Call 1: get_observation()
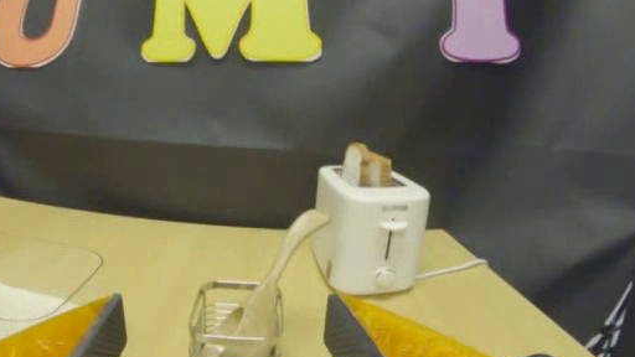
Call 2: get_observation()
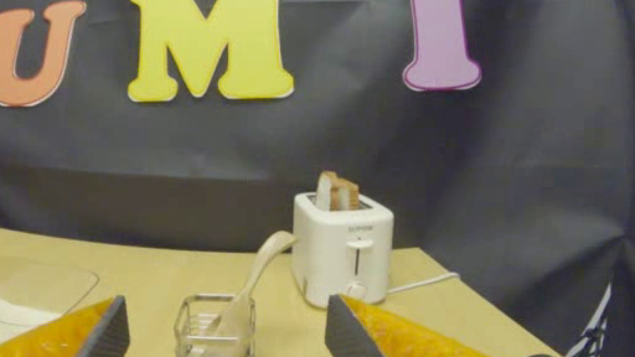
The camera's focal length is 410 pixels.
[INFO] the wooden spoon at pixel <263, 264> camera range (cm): 41.1
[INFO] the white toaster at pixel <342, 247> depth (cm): 54.1
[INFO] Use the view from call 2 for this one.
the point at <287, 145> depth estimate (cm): 75.4
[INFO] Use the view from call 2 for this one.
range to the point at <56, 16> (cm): 75.0
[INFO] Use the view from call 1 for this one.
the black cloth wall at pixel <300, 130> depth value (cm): 70.1
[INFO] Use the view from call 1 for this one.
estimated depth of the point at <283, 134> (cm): 70.4
